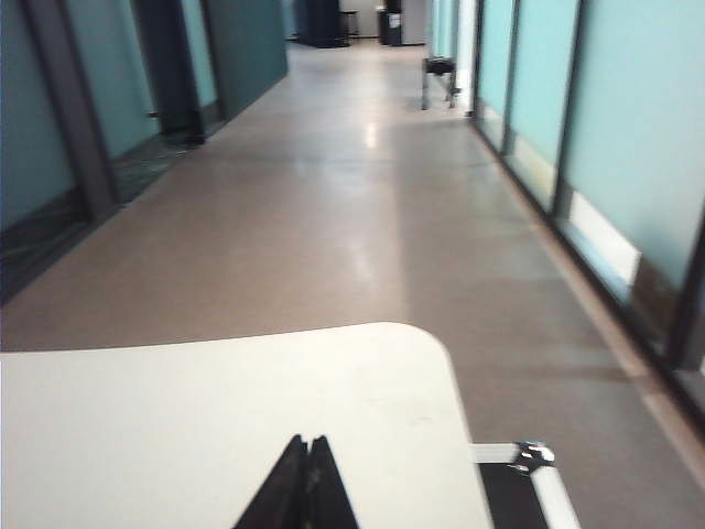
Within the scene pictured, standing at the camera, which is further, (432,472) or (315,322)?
(315,322)

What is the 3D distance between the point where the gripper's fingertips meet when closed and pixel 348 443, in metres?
0.229

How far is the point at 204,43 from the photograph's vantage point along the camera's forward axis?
4.245 meters

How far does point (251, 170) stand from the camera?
11.077 feet

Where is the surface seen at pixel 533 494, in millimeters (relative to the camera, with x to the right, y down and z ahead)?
(184, 244, 531)

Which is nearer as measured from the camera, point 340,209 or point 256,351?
point 256,351

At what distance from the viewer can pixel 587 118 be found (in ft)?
6.607

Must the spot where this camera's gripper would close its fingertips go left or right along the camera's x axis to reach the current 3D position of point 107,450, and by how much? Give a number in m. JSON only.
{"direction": "left", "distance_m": 0.149}

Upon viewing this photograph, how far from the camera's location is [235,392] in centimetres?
35.8

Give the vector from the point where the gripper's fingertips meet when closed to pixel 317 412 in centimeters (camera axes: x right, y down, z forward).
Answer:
(-1.9, 6.3, 24.1)

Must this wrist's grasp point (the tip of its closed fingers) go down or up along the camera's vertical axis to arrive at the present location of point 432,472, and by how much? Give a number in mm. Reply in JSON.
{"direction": "down", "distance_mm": 84}

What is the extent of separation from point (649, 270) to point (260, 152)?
2.838m

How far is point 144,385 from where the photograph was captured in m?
0.369

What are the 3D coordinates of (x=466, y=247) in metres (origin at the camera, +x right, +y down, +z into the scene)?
(0.484, -0.070, 2.252)

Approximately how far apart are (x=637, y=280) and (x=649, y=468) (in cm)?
77.0

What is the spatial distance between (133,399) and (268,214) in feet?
7.822

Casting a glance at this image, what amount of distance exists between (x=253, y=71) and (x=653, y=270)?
4.812 metres

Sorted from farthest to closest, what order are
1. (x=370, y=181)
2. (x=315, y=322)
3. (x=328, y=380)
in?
(x=370, y=181), (x=315, y=322), (x=328, y=380)

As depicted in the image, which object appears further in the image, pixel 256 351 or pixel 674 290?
pixel 674 290

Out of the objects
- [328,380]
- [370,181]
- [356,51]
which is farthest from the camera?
[356,51]

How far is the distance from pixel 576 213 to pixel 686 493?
142.4cm

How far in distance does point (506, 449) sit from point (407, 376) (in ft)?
0.969

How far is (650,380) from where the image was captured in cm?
144.1

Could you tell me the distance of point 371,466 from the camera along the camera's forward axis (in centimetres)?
29.6

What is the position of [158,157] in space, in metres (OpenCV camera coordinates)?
(-1.351, -0.712, 3.384)

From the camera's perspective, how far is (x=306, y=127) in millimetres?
4476

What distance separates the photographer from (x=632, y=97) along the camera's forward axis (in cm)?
166.1
